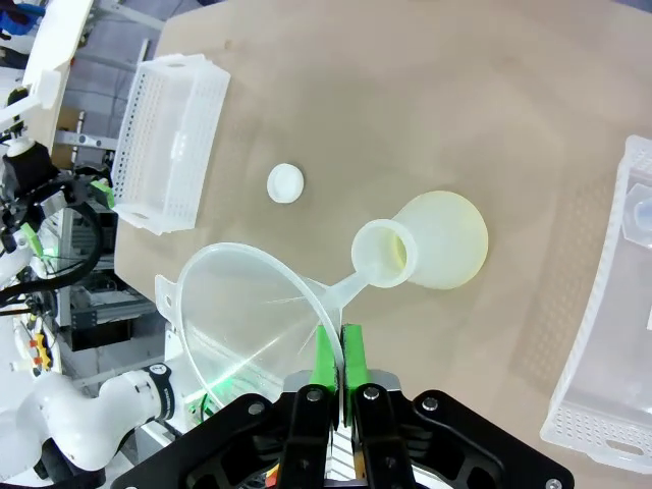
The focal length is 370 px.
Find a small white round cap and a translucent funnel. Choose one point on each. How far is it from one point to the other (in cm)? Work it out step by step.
Small white round cap: at (286, 183), depth: about 48.6 cm
Translucent funnel: at (246, 307), depth: about 17.5 cm
Difference in the image plane: about 11.8 cm
Depth difference = 48.6 - 17.5 = 31.1 cm
Distance = sqrt(difference in the image plane^2 + depth difference^2) = sqrt(11.8^2 + 31.1^2) = 33.3 cm
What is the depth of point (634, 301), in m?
0.288
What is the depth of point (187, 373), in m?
0.734
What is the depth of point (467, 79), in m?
0.370
